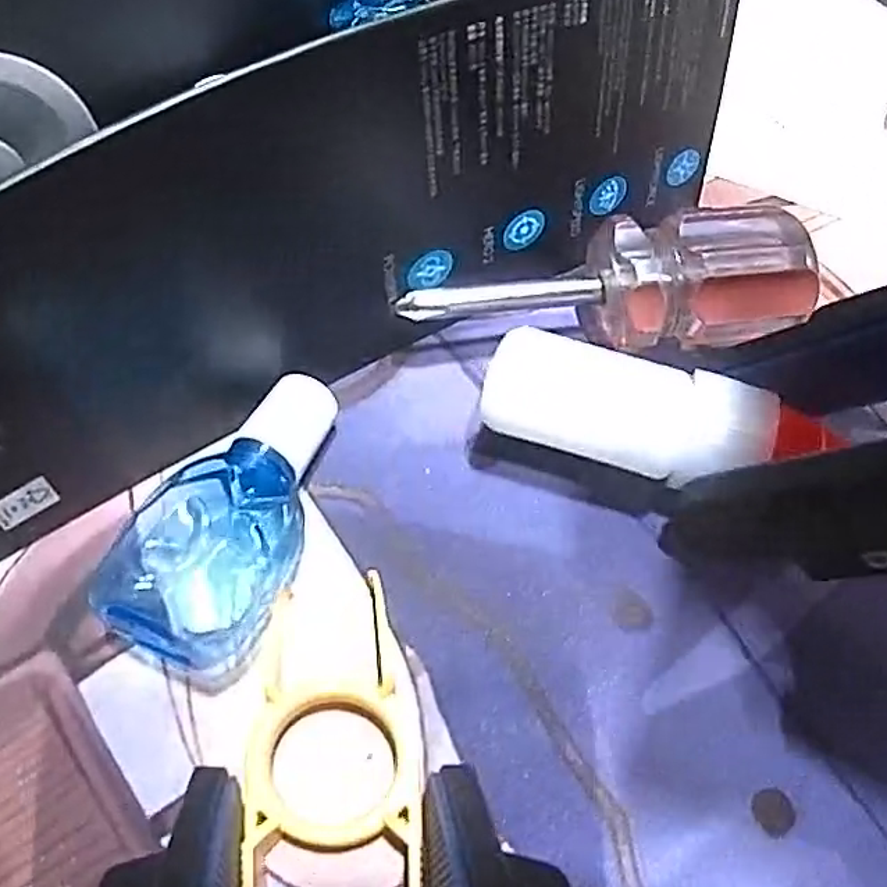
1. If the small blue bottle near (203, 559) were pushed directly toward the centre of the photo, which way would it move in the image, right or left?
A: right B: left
A
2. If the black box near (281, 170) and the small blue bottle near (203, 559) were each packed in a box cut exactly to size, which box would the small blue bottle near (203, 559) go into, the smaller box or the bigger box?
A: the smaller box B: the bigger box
A
